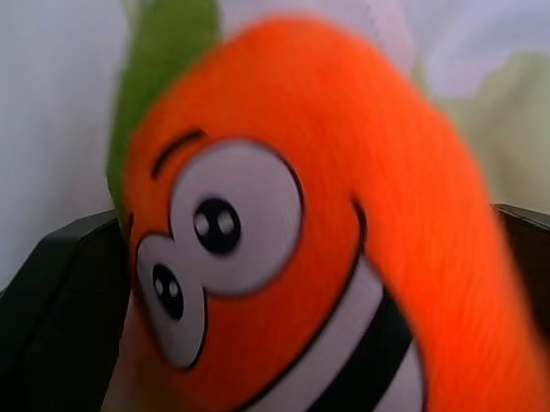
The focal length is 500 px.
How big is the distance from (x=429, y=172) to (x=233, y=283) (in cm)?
3.0

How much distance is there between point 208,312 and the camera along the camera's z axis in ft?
0.230

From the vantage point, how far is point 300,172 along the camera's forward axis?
6.5cm

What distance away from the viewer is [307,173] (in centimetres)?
6.5

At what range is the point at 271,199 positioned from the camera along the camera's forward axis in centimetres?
6.6

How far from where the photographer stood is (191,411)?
3.06 inches

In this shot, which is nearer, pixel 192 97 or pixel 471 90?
pixel 192 97

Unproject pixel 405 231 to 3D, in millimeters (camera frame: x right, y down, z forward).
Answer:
(16, 3, 62)

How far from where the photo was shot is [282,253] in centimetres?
6.5

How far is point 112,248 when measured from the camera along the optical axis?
0.278 feet

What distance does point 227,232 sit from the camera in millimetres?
68

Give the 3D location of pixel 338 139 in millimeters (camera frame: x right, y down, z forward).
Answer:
(8, -9, 64)

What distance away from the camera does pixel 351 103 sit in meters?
0.066

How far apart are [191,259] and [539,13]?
11.4 cm

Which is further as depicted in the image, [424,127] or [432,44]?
[432,44]

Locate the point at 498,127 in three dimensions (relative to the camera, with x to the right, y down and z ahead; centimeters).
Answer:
(5.3, -1.9, 11.6)

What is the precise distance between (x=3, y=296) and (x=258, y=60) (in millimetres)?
48

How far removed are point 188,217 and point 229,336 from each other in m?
0.017

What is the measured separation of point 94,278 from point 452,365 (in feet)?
0.175
